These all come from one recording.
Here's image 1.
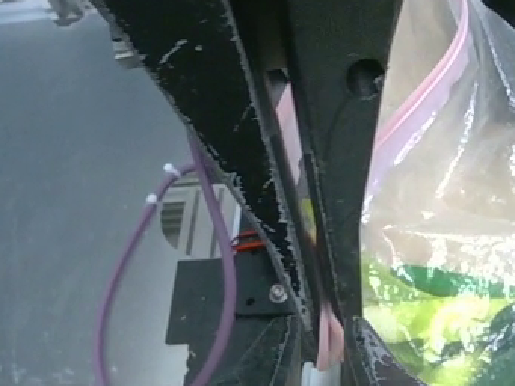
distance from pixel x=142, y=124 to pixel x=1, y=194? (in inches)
The straight-line distance between pixel x=142, y=124 and pixel x=1, y=194 is 5.4 in.
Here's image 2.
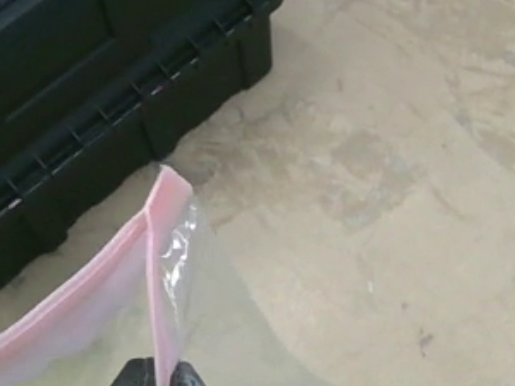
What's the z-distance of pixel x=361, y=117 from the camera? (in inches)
Pixel x=361, y=117 sits 24.9 in from the camera.
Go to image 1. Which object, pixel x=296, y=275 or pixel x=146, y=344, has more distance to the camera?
Checking pixel x=296, y=275 against pixel x=146, y=344, the farther from the camera turns out to be pixel x=146, y=344.
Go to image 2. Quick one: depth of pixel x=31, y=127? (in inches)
The camera's distance to pixel x=31, y=127 comes out to 19.1 in.
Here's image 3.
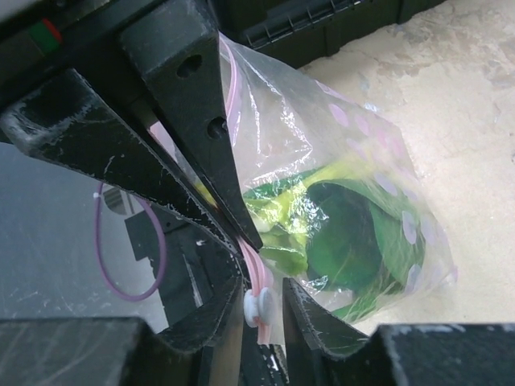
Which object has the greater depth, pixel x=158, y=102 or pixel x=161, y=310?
Of pixel x=158, y=102 and pixel x=161, y=310, the one farther from the camera is pixel x=161, y=310.
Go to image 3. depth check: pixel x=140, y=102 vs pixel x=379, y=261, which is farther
Of the pair pixel x=140, y=102 and pixel x=379, y=261, the one farther out is pixel x=379, y=261.
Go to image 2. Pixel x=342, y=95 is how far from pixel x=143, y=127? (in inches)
The vector from pixel x=143, y=127 to pixel x=342, y=95 has a length of 7.1 in.
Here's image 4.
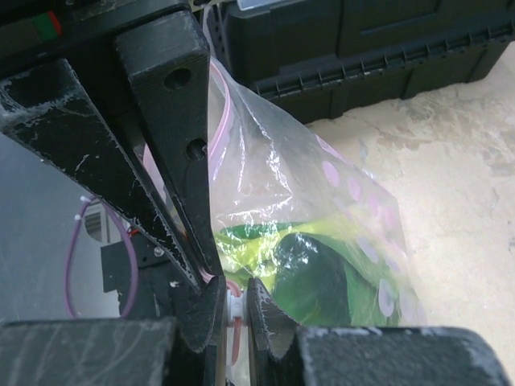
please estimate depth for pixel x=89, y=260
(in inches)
Seen from the camera, pixel x=89, y=260 lies at a depth of 18.5 in.
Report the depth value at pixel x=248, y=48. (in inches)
Looking through the camera, pixel x=248, y=48 is about 15.7 in away.
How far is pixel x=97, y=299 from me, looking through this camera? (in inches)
The z-distance from the camera to pixel x=97, y=299 is 17.4 in.
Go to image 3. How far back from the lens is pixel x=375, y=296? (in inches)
Pixel x=375, y=296 is at a depth of 8.8 in.
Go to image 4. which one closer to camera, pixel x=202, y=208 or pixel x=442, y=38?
From the camera's viewpoint, the closer of pixel x=202, y=208 and pixel x=442, y=38 is pixel x=202, y=208.
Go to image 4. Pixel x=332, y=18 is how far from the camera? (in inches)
The picture puts pixel x=332, y=18 at a depth of 15.6 in.
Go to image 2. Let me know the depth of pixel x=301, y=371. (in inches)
Measured from the camera, pixel x=301, y=371 is 20.3 in away.
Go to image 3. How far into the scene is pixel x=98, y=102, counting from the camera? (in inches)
The picture puts pixel x=98, y=102 at a depth of 3.2 in.
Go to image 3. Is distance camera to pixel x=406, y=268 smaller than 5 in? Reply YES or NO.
NO
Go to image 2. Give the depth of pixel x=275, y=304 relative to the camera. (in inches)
The distance between the lens and pixel x=275, y=304 is 21.5 in.
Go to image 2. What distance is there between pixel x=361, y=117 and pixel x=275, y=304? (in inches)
The estimated distance from pixel x=275, y=304 to pixel x=361, y=117 is 7.2 in.
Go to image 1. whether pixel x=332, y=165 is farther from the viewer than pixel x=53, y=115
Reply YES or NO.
NO
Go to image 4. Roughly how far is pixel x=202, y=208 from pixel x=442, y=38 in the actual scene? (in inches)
The segment joining pixel x=202, y=208 and pixel x=442, y=38 has a length of 17.7 in.
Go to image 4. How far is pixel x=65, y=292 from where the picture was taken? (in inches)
The distance from the camera to pixel x=65, y=292 is 17.6 in.
